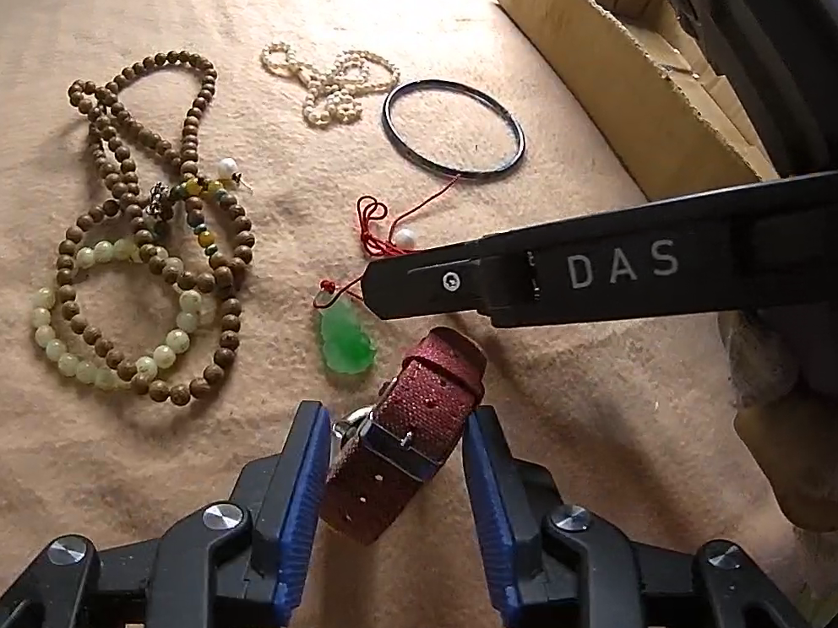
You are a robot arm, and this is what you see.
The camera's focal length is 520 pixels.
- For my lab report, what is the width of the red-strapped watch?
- 1.9 cm
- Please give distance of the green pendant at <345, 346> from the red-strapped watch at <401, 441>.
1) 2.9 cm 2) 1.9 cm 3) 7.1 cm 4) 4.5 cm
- 3) 7.1 cm
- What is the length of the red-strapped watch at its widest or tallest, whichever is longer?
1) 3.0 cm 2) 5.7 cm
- 2) 5.7 cm
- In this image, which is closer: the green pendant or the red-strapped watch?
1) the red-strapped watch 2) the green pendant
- 1) the red-strapped watch
